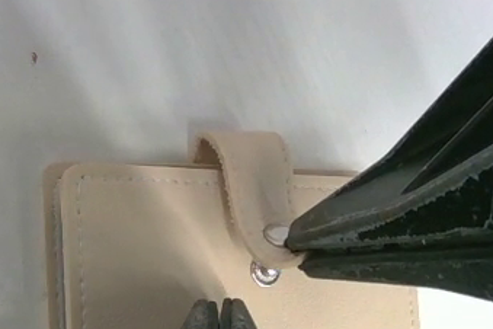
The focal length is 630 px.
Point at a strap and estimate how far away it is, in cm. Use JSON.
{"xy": [250, 157], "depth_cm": 16.4}
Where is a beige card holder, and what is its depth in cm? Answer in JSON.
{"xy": [156, 227], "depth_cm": 15.0}
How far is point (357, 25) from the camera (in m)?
0.204
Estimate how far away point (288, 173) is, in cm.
16.8
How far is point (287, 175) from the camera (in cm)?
16.8
